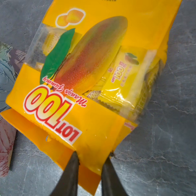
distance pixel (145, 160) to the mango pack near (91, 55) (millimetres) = 116
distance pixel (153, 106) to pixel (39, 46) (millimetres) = 148
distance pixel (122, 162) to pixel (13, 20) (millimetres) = 399
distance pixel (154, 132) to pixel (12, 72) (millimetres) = 223
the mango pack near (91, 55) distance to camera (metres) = 0.100
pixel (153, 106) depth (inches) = 5.2
